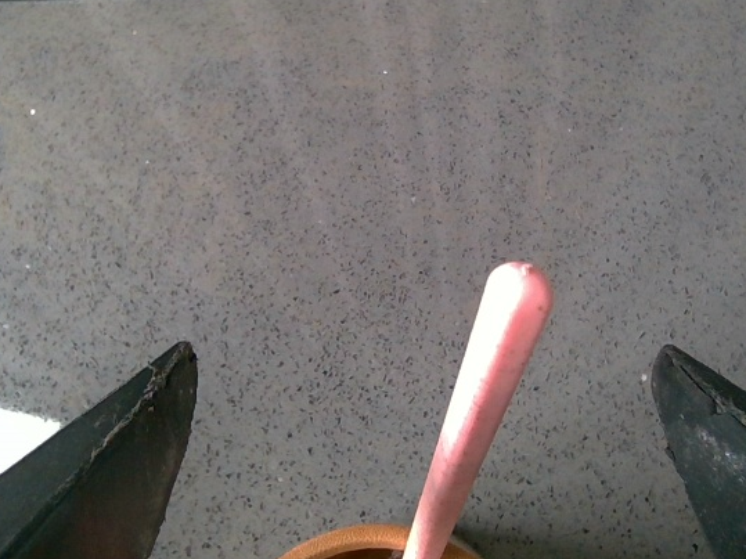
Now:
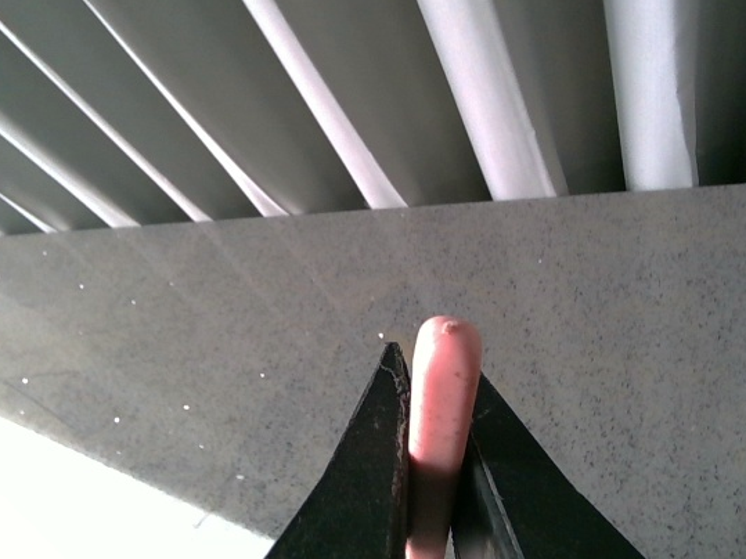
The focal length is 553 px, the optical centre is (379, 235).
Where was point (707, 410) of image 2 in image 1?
[203, 224]
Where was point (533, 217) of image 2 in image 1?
[99, 20]
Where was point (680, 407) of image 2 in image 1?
[178, 223]
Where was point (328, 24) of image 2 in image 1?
out of view
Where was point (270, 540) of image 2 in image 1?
out of view
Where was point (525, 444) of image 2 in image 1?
on the gripper
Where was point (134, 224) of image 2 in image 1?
out of view
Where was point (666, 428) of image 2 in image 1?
[157, 245]
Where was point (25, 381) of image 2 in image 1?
out of view
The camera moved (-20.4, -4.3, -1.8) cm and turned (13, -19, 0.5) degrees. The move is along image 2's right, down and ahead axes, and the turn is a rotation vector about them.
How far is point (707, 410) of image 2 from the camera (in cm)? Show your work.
Match in image 1: (203, 224)
Lens distortion: small
Without the rotation = (203, 224) rotated by (-13, 19, -0.5) degrees = (392, 350)
Parallax in x = 392 − 707 = -315 px
Pixels from centre = 392 − 379 = 13 px
Depth = (focal length × move right − pixels from centre × move ahead) / parallax = (553 × (-20.4) − 13 × (-1.8)) / (-315) = (-11281.2 − (-23.4)) / (-315) = -11257.8 / (-315) = 35.7 cm
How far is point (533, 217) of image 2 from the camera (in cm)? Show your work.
Match in image 1: (99, 20)
Lens distortion: small
Without the rotation = (99, 20) rotated by (-13, 19, -0.5) degrees = (311, 171)
Parallax in x = 311 − 533 = -222 px
Pixels from centre = 311 − 379 = -68 px
Depth = (focal length × move right − pixels from centre × move ahead) / parallax = (553 × (-20.4) − (-68) × (-1.8)) / (-222) = (-11281.2 − 122.4) / (-222) = -11403.6 / (-222) = 51.4 cm
